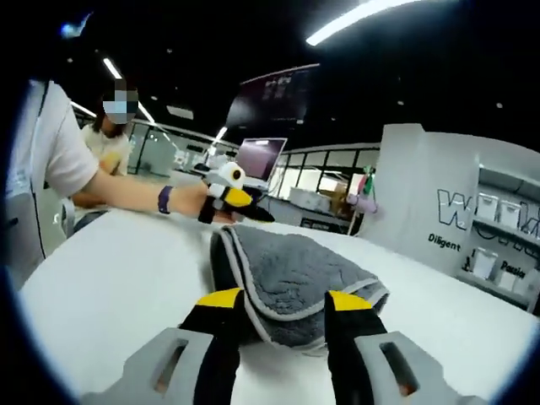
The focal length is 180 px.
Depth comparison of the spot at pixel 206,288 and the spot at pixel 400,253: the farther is the spot at pixel 400,253.
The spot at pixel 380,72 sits 1.43 m from the camera.
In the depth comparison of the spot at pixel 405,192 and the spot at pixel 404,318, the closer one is the spot at pixel 404,318.
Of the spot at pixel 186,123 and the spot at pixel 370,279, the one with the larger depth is the spot at pixel 186,123.
